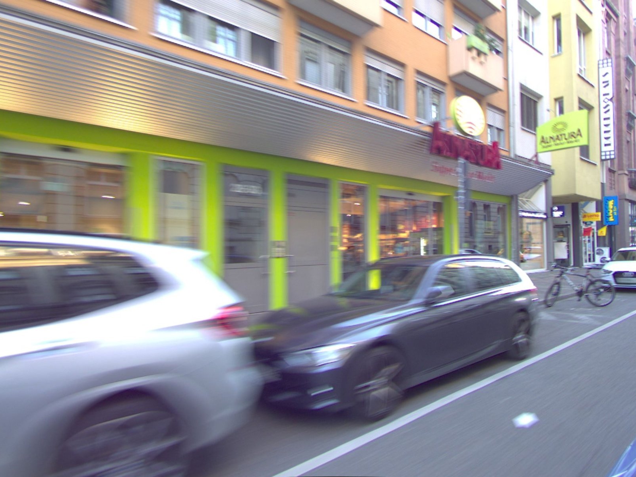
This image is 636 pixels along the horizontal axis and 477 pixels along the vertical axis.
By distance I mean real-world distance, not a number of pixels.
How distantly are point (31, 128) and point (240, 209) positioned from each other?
454cm

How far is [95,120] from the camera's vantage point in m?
6.32

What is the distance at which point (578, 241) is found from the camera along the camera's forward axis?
782 inches

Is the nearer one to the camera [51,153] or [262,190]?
[51,153]

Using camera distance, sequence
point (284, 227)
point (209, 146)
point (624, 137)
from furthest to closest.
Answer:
1. point (624, 137)
2. point (284, 227)
3. point (209, 146)

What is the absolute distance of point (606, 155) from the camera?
21688mm

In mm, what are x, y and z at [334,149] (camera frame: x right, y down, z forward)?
(373, -1891, 8688)

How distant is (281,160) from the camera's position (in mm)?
8635

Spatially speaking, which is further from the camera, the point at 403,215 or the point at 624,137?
the point at 624,137

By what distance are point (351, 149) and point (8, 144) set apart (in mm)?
6065

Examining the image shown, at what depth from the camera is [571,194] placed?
17.9 m

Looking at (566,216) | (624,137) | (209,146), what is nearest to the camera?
(209,146)

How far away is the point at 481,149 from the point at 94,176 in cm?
1012

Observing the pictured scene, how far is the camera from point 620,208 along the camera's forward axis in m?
21.4

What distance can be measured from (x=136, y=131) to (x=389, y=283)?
4.91 meters

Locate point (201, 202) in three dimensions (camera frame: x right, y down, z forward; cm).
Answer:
(-220, -66, 758)

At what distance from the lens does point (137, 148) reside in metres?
6.86

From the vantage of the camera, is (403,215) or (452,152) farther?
(403,215)

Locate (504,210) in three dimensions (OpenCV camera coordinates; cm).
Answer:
(736, -106, 1522)

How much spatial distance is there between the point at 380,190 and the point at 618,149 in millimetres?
22063

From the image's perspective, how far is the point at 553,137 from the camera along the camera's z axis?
13275 millimetres

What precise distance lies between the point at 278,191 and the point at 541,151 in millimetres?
13752

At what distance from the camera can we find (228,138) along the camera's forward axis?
24.8ft
